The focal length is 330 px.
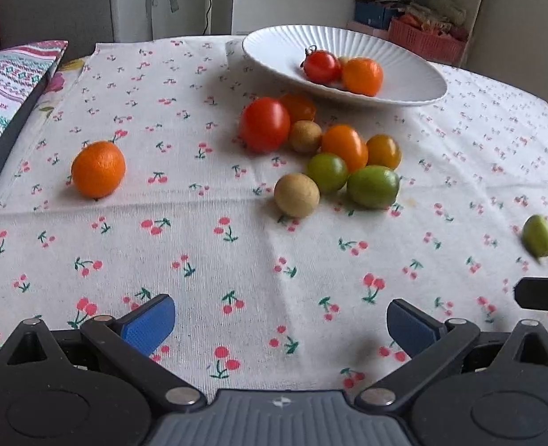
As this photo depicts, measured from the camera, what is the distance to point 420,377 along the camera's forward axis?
0.064 m

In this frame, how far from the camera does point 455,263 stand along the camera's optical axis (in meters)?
0.188

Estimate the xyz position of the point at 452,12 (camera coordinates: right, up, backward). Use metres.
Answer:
(0.727, 0.867, -1.009)

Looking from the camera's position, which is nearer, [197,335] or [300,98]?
[197,335]

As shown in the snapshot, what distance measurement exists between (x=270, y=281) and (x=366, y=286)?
0.052 m

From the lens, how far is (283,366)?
139 millimetres

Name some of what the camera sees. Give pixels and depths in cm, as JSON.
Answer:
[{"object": "red tomato", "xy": [322, 66], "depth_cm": 30.6}, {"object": "cherry-print cloth", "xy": [202, 231], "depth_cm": 18.9}, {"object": "lone orange", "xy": [98, 169], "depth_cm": 18.3}, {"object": "orange fruit", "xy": [362, 76], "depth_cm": 29.0}, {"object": "white ribbed plate", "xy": [402, 66], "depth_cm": 33.7}]

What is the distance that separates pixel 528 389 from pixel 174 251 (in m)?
0.170

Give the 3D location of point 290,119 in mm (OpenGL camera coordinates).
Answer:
(12, 77, -238)

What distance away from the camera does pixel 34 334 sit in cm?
7.6

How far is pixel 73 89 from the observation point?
30.1 centimetres

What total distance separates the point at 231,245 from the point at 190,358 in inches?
2.69

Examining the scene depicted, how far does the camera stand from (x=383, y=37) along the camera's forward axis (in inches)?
46.37

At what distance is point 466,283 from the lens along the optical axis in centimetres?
17.7

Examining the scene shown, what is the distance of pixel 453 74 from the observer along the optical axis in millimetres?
451

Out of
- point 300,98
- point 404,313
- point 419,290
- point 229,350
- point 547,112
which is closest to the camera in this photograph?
point 404,313

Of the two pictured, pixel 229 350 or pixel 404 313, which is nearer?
pixel 404 313

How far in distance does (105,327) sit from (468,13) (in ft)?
5.025
